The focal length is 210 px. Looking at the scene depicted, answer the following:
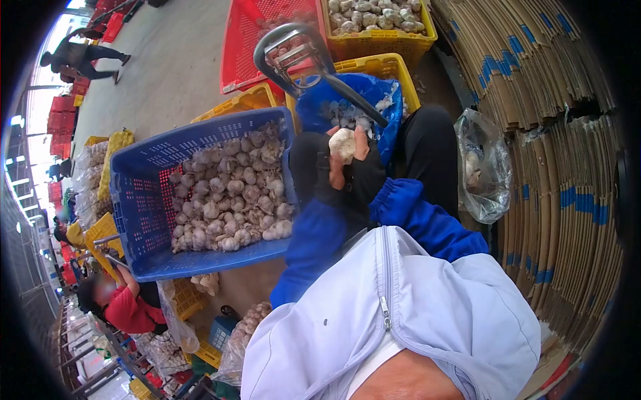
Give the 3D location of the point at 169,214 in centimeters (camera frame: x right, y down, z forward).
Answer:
(-59.8, 6.6, 67.7)

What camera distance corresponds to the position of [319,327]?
0.20m

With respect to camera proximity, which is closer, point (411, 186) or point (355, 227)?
point (411, 186)

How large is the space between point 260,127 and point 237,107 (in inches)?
7.22

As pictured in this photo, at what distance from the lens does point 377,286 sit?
0.719 ft

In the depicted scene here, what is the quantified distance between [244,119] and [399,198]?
456 mm

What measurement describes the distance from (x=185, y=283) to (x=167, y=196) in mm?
865

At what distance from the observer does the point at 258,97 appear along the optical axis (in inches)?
25.17

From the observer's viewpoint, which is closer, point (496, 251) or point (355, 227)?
point (355, 227)

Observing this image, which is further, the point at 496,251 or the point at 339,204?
the point at 496,251

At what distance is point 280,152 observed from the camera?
0.59 m

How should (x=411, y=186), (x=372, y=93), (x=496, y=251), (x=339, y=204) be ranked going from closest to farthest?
(x=411, y=186), (x=339, y=204), (x=372, y=93), (x=496, y=251)

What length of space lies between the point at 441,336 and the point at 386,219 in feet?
0.66

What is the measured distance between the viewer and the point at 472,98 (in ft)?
1.84

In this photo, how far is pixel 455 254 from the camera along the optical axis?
0.885 ft

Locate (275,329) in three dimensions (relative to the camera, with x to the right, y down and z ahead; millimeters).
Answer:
(-48, 154, 202)

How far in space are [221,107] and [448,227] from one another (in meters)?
0.78

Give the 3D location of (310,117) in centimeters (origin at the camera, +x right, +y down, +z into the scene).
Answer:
(-1.7, -20.6, 49.5)

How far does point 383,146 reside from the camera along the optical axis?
1.543 ft

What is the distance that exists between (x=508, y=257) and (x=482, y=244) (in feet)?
1.71

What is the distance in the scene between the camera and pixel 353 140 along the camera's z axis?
1.077 ft

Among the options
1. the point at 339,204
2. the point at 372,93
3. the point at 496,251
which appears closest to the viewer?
the point at 339,204

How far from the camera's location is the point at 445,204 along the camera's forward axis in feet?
1.25
